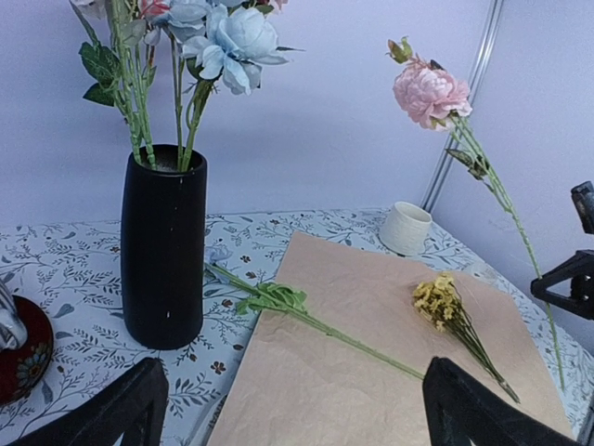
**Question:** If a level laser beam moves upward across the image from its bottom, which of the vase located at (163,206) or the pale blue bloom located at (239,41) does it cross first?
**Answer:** the vase

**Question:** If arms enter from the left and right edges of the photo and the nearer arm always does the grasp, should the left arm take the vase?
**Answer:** yes

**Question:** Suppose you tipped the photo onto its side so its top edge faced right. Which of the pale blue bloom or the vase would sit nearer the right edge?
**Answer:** the pale blue bloom

